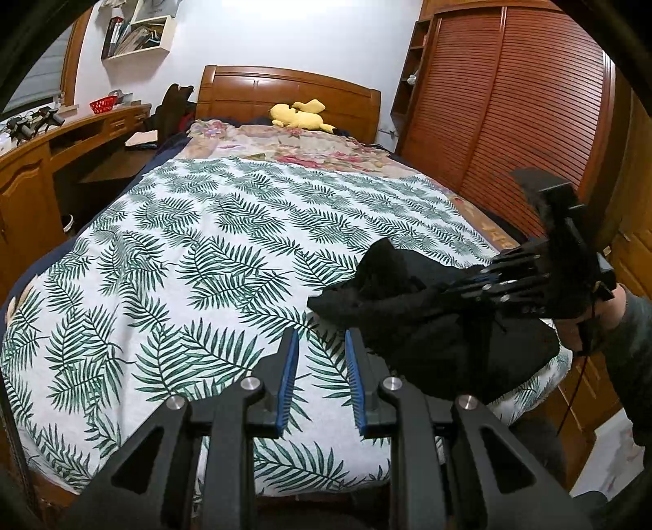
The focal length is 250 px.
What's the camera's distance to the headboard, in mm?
1521
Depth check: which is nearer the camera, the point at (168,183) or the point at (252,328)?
point at (252,328)
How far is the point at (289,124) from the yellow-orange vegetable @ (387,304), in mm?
Not visible
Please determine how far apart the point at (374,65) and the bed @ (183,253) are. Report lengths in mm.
2223
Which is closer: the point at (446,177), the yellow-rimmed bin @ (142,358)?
Not in this picture
